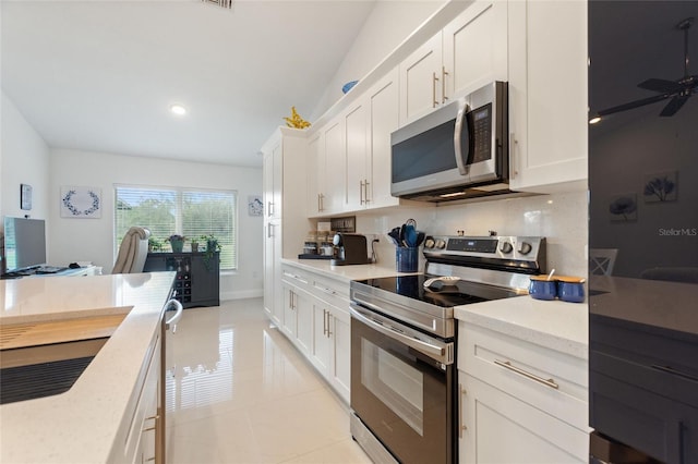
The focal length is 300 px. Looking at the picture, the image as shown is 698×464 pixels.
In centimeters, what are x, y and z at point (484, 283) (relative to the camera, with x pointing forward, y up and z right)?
(159, -28, 73)

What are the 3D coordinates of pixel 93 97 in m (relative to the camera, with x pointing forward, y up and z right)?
(3.36, 1.52, -2.90)

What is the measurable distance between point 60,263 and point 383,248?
483 centimetres

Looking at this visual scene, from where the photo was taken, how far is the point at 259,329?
3719 mm

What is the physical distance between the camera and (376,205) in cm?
215

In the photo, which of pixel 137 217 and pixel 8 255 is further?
pixel 137 217

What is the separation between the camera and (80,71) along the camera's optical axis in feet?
9.71

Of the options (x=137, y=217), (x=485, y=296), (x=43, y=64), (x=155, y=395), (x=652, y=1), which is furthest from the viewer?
(x=137, y=217)

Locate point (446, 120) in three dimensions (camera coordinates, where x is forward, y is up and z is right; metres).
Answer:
(1.49, 0.56, 0.49)

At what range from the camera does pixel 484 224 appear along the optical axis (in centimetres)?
170

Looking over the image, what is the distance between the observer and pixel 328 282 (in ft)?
7.10

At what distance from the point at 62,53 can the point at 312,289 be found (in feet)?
10.4

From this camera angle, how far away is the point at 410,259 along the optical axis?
205cm

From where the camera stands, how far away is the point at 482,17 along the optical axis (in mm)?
1364

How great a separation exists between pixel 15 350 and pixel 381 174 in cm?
188

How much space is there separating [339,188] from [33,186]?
4.01 m

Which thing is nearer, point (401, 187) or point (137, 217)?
point (401, 187)

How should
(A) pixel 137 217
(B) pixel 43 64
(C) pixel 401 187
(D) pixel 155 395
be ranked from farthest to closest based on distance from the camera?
(A) pixel 137 217
(B) pixel 43 64
(C) pixel 401 187
(D) pixel 155 395

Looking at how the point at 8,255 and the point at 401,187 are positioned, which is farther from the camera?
the point at 8,255

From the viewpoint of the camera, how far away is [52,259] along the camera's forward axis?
14.0 ft

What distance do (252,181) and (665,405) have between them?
19.0 ft

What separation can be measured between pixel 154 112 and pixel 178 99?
46cm

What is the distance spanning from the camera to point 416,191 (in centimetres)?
168
